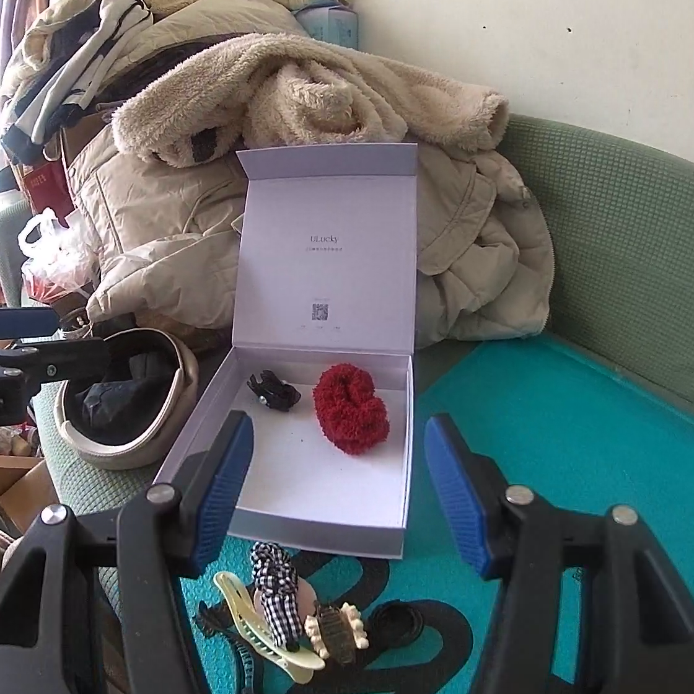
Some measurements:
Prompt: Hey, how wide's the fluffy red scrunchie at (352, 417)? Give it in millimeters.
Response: Around 66 mm, I'd say.

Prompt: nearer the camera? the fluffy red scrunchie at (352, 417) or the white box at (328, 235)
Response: Going with the fluffy red scrunchie.

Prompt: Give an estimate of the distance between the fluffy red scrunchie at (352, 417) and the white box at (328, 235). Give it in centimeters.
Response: Estimated: 22.3 cm.

